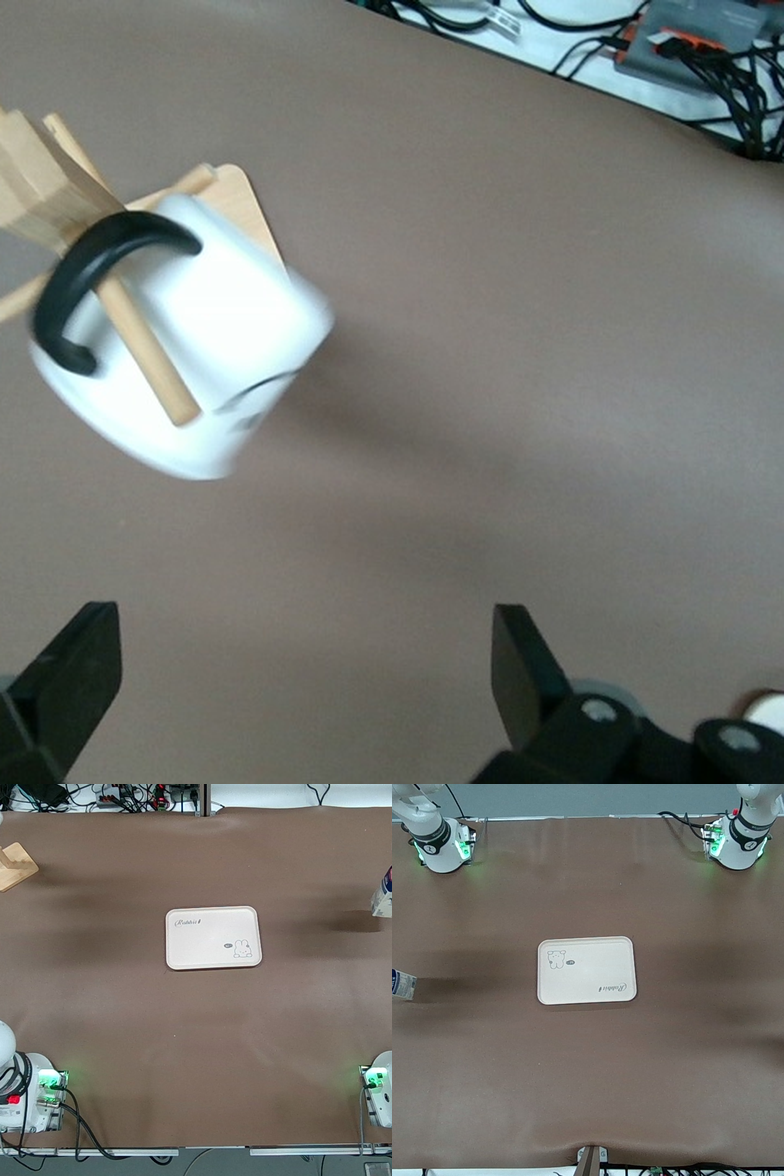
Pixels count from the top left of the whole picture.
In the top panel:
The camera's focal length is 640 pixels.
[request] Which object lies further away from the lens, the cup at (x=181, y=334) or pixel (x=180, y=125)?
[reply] Pixel (x=180, y=125).
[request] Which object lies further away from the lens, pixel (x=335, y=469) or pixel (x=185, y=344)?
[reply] Pixel (x=335, y=469).
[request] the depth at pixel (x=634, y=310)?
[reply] 56.9 centimetres.
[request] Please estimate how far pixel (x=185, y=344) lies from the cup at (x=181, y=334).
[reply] 0.4 centimetres.
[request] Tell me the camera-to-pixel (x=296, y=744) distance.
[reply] 53.8 centimetres.
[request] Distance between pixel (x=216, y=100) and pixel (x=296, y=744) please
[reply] 54.5 centimetres.
